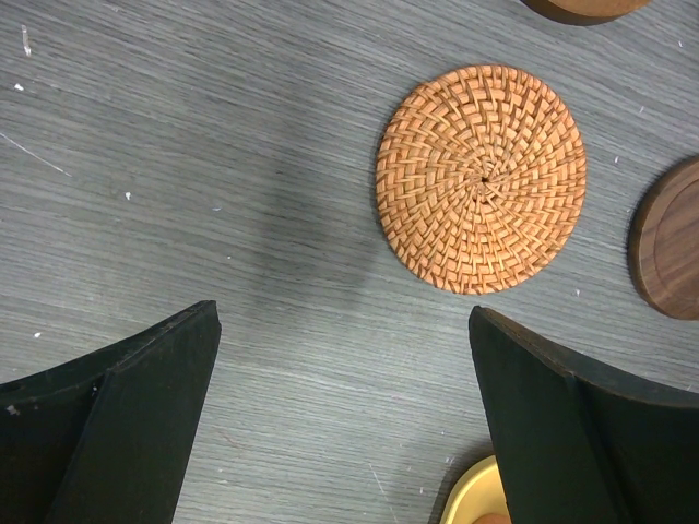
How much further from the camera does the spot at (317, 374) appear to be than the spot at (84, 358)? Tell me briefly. It's 116 mm deeper.
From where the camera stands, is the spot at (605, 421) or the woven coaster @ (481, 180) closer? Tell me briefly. It's the spot at (605, 421).
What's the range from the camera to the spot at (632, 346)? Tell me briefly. 239 mm.
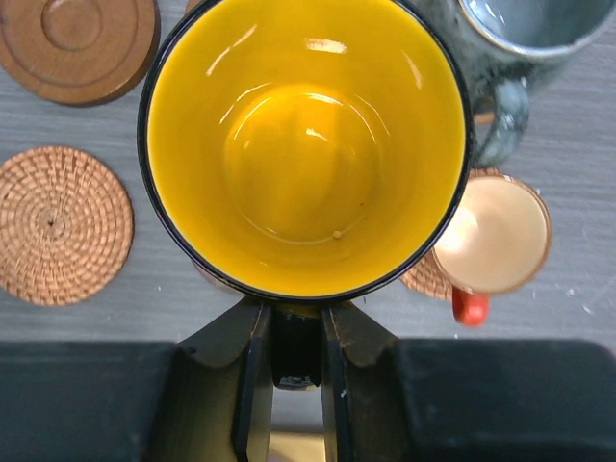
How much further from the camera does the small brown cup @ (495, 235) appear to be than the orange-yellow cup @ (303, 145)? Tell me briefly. It's 77 mm deeper.
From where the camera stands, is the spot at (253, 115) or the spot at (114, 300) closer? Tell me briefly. It's the spot at (253, 115).
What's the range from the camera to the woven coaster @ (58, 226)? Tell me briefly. 251 mm.
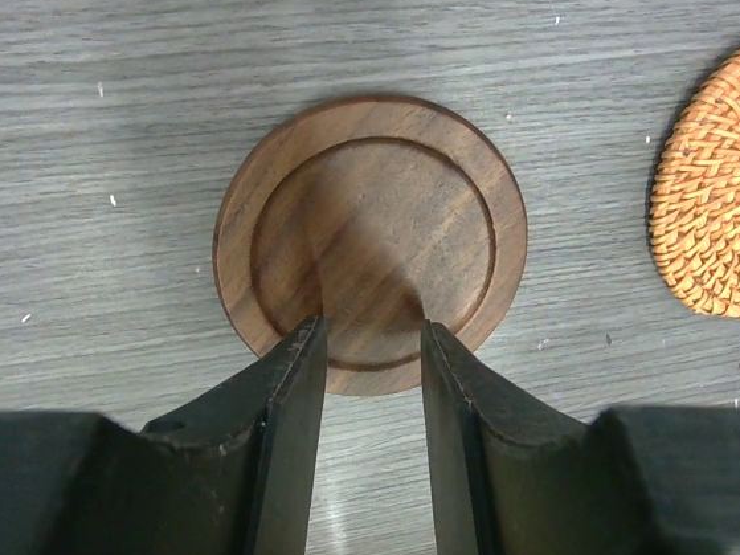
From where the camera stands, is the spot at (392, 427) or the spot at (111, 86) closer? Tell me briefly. It's the spot at (111, 86).
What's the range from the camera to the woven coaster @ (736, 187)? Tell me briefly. 156 mm.
